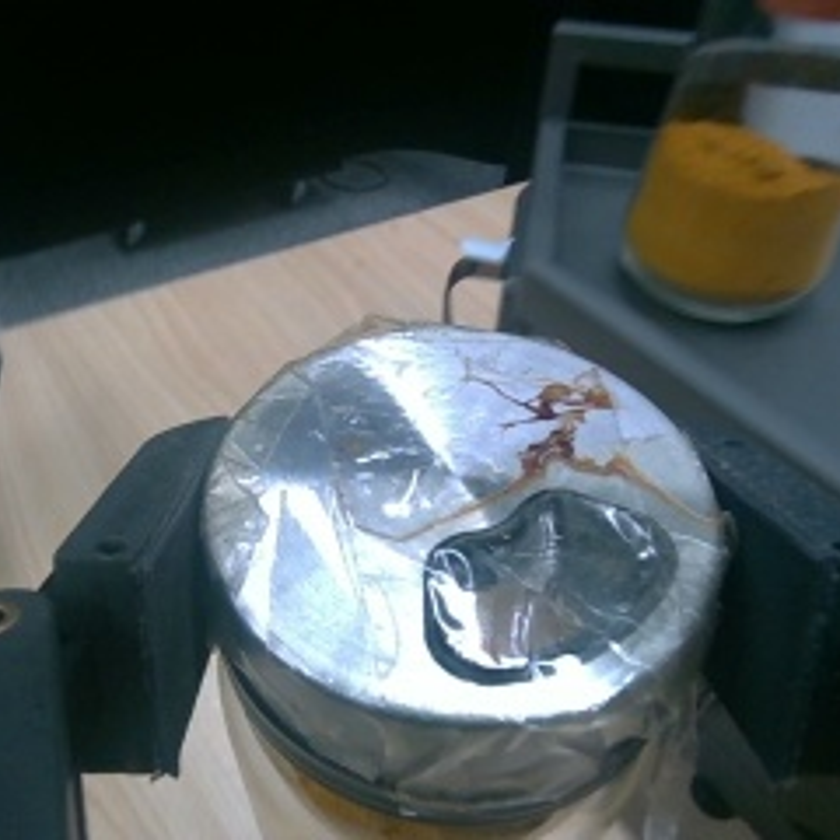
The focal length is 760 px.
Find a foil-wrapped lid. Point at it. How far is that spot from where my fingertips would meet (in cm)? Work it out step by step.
Where the fingertips would meet: pixel (433, 465), depth ~ 11.2 cm
Foil-wrapped lid: pixel (467, 526), depth ~ 7.7 cm
Ahead = object depth - fingertip depth = 7.7 - 11.2 = -3.5 cm
Right of the fingertips ~ 0.1 cm
Down from the fingertips ~ 0.4 cm
Distance = sqrt(ahead**2 + right**2 + down**2) = sqrt((-3.5)**2 + 0.1**2 + 0.4**2) = 3.5 cm
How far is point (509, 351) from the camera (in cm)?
9.4
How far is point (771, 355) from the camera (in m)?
0.236
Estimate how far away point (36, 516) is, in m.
0.343
